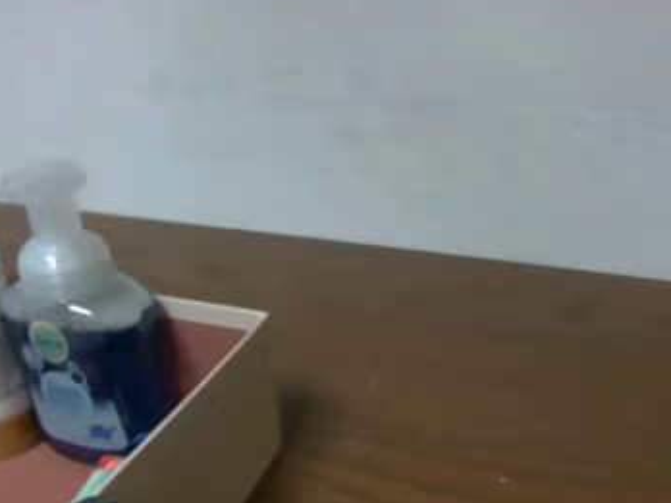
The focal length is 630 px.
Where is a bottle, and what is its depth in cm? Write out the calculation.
Location: (81, 313)
Endpoints: (6, 335), (142, 285)
Apparent span = √((142 - 6)² + (335 - 285)²) = 145 px
Real span ≈ 6.9 cm
Depth = focal length × real span / apparent span = 630 × 6.9 / 145 = 30.0 cm
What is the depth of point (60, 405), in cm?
32.2
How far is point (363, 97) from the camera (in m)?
0.568
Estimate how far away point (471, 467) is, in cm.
36.2
